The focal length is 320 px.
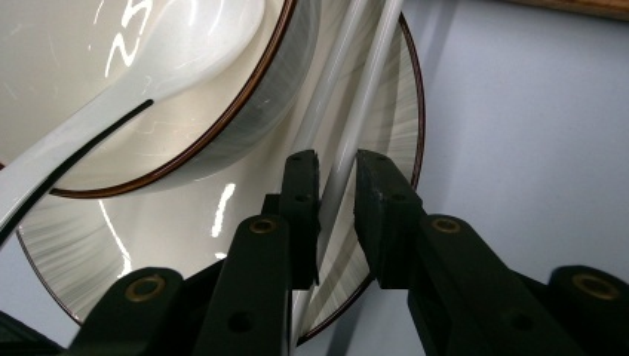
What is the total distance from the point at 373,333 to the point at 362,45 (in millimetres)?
116

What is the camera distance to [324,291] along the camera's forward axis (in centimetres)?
11.4

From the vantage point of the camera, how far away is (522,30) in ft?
0.402

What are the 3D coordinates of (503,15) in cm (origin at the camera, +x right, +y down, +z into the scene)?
(7.4, -6.3, 12.4)

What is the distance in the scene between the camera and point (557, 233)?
0.119 metres

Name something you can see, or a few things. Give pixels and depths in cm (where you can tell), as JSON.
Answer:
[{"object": "plate", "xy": [149, 245], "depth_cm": 15.2}, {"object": "white spoon", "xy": [110, 95], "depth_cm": 9.8}, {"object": "chopsticks", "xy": [349, 140]}]

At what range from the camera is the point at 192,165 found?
77mm

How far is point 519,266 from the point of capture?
12.2 centimetres

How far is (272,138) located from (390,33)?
6.3 centimetres

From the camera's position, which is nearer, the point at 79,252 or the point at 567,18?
the point at 567,18

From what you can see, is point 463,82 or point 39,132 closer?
point 39,132

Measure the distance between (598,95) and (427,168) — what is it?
2.55 inches

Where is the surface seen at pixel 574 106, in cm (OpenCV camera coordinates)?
(9.6, -2.7, 11.8)

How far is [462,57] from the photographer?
0.127 meters

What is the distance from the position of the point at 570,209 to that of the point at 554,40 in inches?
2.50

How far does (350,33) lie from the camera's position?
0.403ft

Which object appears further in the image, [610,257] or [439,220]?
[610,257]

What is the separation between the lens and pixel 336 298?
0.356ft
